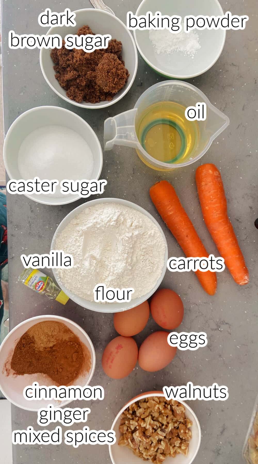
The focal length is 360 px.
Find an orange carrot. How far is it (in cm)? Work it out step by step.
Position in the image: (220, 221)
Endpoints: (202, 164), (241, 285)
Apparent size = √((241 - 202)² + (285 - 164)²) = 127 px
Physical size ≈ 17.1 cm
Depth = focal length × physical size / apparent size = 360 × 17.1 / 127 = 48.5 cm
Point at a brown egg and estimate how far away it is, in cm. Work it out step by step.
Position in the image: (156, 352)
Endpoints: (145, 370), (167, 331)
Apparent size = √((167 - 145)² + (370 - 331)²) = 45 px
Physical size ≈ 5.6 cm
Depth = focal length × physical size / apparent size = 360 × 5.6 / 45 = 44.8 cm
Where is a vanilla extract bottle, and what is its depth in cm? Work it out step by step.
Position in the image: (42, 285)
Endpoints: (22, 271), (67, 300)
Apparent size = √((67 - 22)² + (300 - 271)²) = 54 px
Physical size ≈ 7.0 cm
Depth = focal length × physical size / apparent size = 360 × 7.0 / 54 = 46.7 cm
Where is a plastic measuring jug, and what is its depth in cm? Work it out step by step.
Position in the image: (160, 95)
Endpoints: (104, 132), (225, 115)
Apparent size = √((225 - 104)² + (132 - 115)²) = 122 px
Physical size ≈ 14.9 cm
Depth = focal length × physical size / apparent size = 360 × 14.9 / 122 = 44.0 cm
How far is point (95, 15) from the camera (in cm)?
44.1
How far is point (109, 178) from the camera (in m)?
0.488
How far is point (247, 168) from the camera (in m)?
0.502
